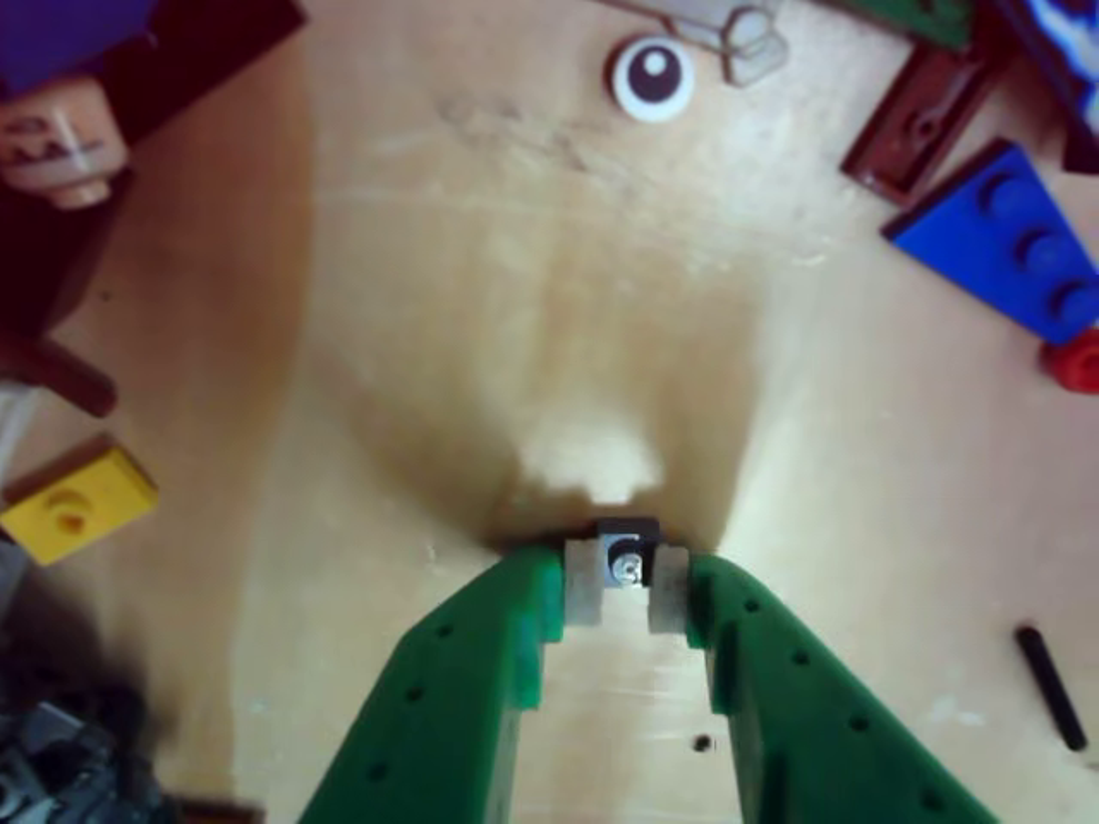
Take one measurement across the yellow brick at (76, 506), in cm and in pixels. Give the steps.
Physical size ≈ 1.1 cm
Edge pixels: (61, 479), (95, 539)
Apparent size = sqrt((95 - 61)^2 + (539 - 479)^2) = 69 px
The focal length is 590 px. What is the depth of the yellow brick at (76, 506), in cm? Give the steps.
Depth = focal length * physical size / apparent size = 590 * 1.1 / 69 = 9.4 cm
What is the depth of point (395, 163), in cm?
8.3
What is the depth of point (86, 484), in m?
0.096
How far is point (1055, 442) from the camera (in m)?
0.105
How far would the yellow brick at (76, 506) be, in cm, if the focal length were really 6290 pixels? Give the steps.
Depth = focal length * physical size / apparent size = 6290 * 1.1 / 69 = 100.3 cm
